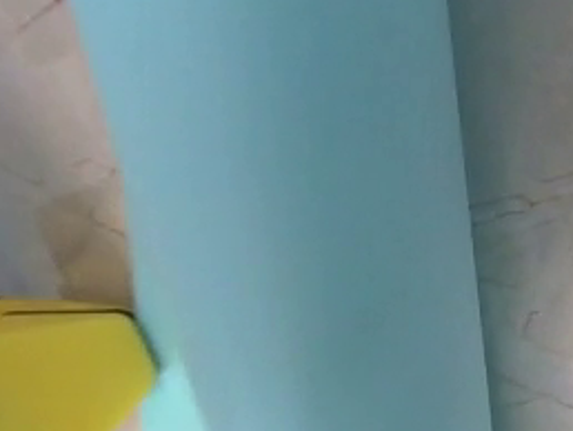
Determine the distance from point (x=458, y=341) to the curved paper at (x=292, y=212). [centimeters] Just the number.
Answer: 2.7
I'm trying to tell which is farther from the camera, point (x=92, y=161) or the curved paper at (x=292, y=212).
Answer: point (x=92, y=161)
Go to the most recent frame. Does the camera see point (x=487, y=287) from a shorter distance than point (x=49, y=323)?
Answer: yes
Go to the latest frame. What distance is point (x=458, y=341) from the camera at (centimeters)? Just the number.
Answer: 10.9
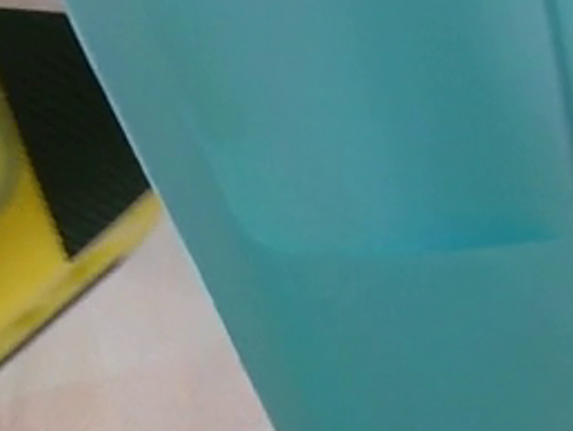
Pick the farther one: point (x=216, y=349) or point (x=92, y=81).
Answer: point (x=216, y=349)
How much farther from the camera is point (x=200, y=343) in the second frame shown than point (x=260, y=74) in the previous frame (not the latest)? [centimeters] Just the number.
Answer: 8.3
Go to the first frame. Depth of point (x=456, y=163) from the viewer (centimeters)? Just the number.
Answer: 10.5
